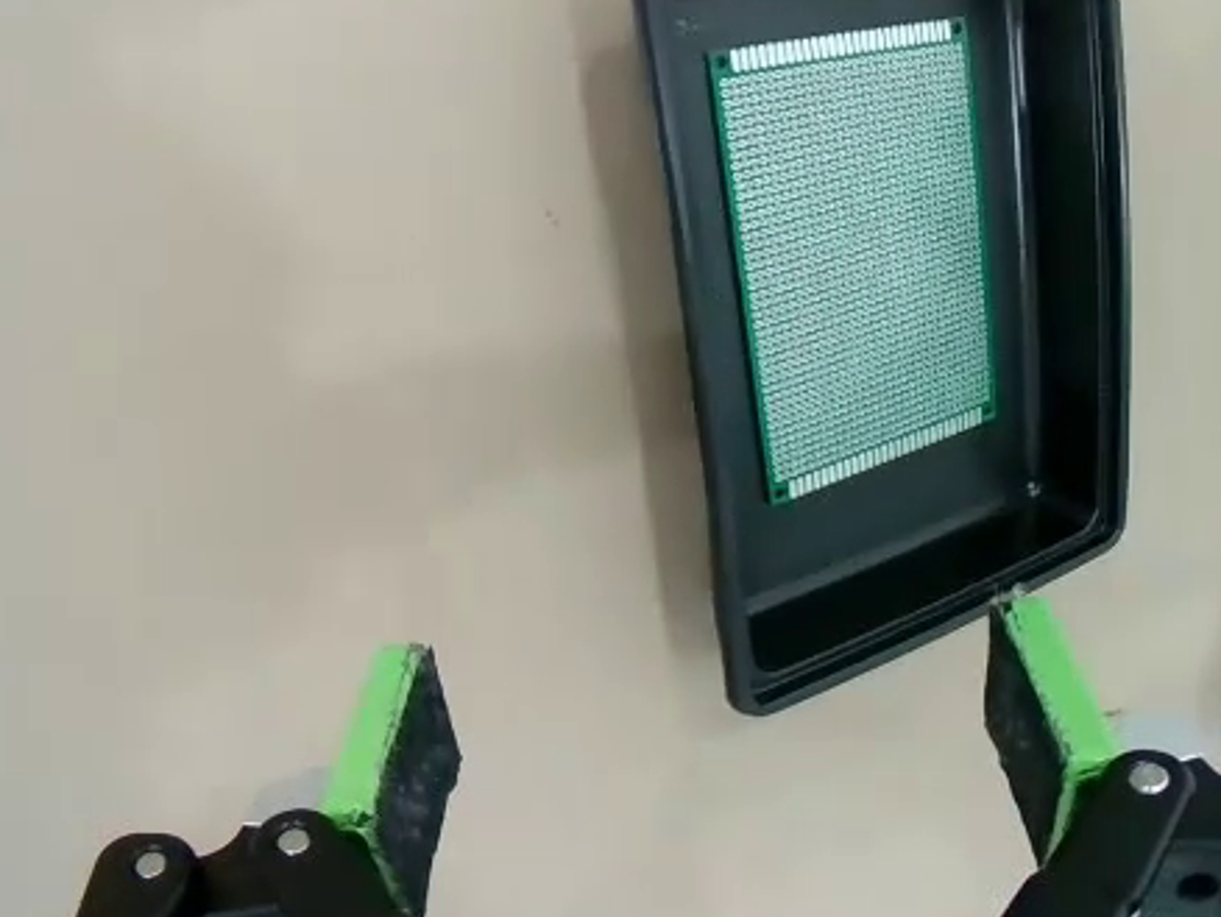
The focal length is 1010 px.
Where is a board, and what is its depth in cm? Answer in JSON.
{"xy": [854, 260], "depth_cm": 25.4}
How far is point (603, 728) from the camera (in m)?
0.250
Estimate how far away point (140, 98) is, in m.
0.168
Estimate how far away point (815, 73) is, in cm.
23.7
